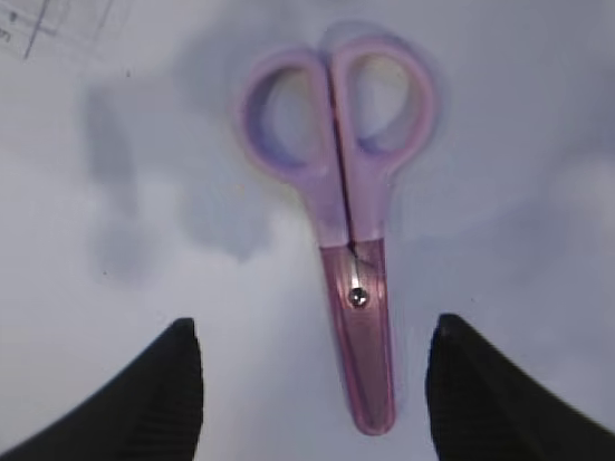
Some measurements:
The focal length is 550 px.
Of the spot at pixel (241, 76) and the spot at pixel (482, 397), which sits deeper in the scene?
spot at pixel (241, 76)
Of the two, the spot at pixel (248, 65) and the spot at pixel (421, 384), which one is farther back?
spot at pixel (421, 384)
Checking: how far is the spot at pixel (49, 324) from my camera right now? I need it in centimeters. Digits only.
16.7
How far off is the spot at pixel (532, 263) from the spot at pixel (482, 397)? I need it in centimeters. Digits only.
8.7
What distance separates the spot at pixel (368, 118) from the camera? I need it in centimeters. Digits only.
14.6
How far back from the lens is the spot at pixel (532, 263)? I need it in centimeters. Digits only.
16.3
